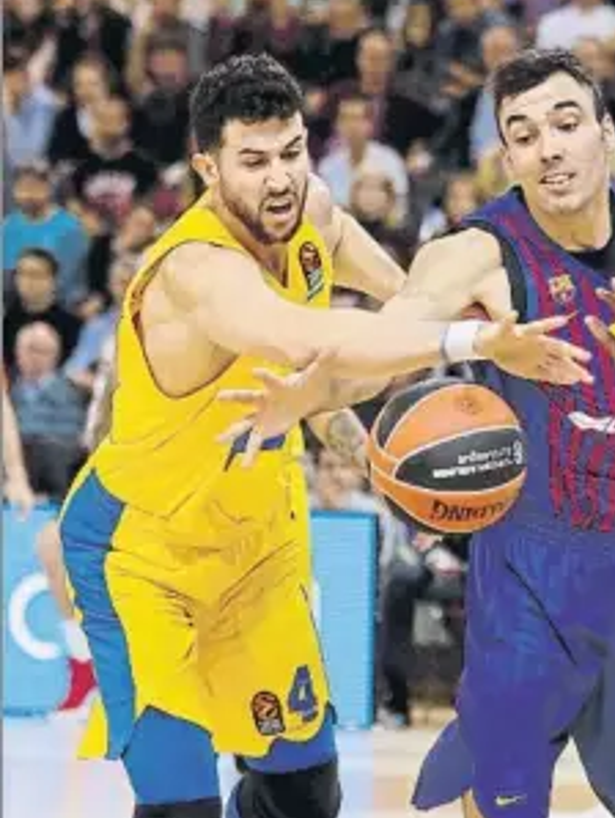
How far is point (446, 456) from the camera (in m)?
10.59
